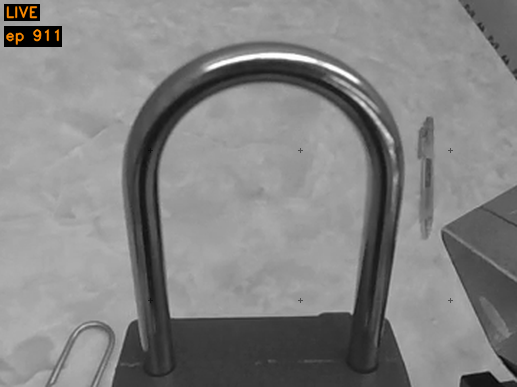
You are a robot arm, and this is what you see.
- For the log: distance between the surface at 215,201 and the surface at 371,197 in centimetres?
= 40.0
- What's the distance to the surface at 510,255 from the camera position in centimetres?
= 9.9
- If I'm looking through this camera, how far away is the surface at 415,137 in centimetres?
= 56.8
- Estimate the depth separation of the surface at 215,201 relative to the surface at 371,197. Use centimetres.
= 39.7
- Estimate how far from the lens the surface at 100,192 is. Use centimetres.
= 43.1
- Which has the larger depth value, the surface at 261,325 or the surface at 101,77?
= surface at 101,77
